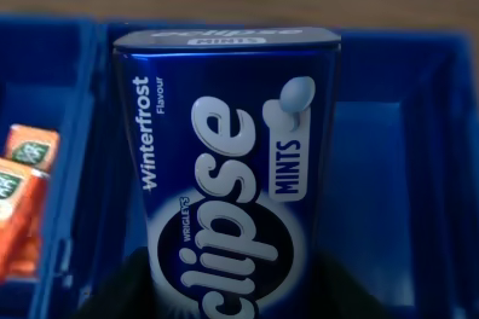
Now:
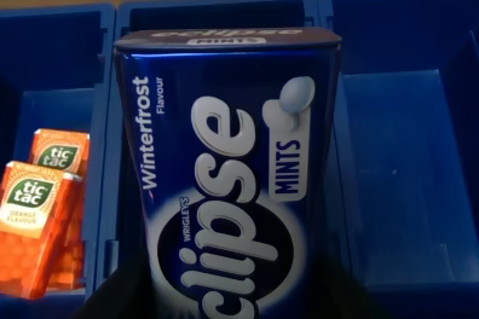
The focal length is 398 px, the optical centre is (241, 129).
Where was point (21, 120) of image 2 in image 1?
out of view
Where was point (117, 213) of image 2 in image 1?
[74, 215]
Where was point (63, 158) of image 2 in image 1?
[35, 155]
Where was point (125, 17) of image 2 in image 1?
[102, 32]
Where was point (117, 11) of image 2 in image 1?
[96, 26]
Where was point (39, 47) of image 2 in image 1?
[22, 50]
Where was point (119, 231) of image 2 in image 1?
[73, 226]
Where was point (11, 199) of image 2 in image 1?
out of view
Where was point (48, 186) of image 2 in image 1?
[17, 180]
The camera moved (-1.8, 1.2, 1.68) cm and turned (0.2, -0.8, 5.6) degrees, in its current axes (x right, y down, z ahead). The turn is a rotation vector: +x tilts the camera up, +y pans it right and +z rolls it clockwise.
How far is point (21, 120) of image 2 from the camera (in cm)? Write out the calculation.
Match in image 1: out of view, so can't triangulate
Depth by eye ≈ 26.0 cm
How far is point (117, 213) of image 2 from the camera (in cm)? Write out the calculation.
Match in image 1: (74, 215)
Lens distortion: small
Corrected for the turn = (74, 215) rotated by (-0.2, 0.8, -5.6) degrees = (90, 232)
Disparity in x = 90 - 117 = -27 px
Pixels from centre = 90 - 241 = -151 px
Depth = (focal length × move right - pixels from centre × move ahead) / disparity = (398 × (-1.8) - (-151) × 1.68) / (-27) = (-716.4 - (-253.68)) / (-27) = -462.72 / (-27) = 17.1 cm
